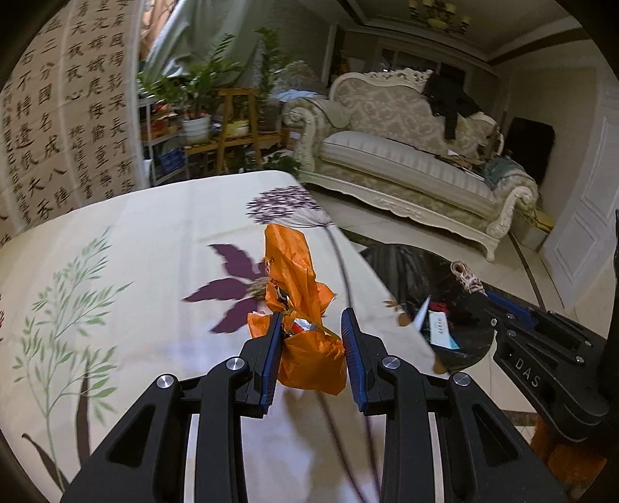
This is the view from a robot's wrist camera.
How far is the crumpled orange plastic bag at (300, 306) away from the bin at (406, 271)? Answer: Straight line: 363 mm.
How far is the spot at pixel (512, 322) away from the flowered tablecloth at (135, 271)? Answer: Straight line: 334 mm.
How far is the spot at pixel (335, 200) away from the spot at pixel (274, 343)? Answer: Straight line: 1673 mm.
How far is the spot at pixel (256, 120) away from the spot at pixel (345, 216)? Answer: Straight line: 831 mm.
